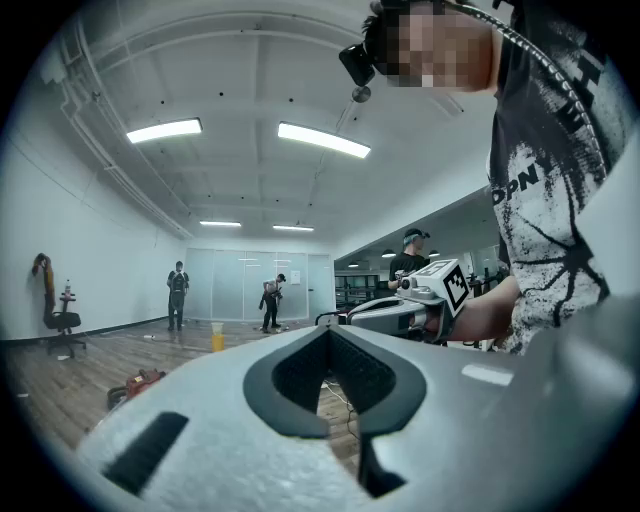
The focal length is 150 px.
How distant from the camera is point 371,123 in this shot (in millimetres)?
2104

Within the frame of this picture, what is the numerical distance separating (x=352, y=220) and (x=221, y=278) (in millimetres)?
4729

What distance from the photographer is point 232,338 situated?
262.1 centimetres

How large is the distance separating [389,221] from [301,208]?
2870 mm

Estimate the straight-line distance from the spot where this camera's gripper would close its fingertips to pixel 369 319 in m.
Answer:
0.071

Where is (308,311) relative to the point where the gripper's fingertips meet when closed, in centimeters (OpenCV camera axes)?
(-61.7, 201.4, 505.0)

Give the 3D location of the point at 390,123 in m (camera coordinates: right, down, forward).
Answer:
(1.141, -2.297, 2.054)

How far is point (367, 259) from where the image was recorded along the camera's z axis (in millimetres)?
5935

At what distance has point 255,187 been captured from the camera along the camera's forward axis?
3.753 m

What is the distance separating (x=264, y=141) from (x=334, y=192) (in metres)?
2.284

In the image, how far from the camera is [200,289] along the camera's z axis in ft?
13.246

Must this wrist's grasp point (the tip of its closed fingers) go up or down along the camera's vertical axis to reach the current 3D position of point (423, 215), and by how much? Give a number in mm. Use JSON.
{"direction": "up", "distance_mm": 761}

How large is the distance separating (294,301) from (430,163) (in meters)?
5.317

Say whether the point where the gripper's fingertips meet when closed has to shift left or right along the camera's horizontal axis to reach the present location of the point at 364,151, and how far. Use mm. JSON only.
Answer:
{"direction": "right", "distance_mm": 516}

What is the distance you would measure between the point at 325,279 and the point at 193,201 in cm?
534.1

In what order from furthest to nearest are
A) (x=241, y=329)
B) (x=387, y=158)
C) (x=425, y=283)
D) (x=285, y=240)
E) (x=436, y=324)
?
(x=285, y=240)
(x=241, y=329)
(x=387, y=158)
(x=425, y=283)
(x=436, y=324)

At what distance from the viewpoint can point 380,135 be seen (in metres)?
2.322

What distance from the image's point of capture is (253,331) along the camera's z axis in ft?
11.031

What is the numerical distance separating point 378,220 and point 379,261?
2.675 meters

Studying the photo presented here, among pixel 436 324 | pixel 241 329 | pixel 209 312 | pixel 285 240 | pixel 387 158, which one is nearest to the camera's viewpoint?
pixel 436 324

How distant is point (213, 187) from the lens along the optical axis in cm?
347.1

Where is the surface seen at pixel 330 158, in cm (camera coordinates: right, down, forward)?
(10.6, -209.0, 299.9)

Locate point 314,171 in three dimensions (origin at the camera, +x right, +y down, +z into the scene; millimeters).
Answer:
(-272, -2008, 3422)

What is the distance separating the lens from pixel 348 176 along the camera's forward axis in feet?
11.630

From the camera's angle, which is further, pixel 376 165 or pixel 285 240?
pixel 285 240

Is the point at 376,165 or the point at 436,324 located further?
the point at 376,165

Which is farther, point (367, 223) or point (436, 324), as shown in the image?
point (367, 223)
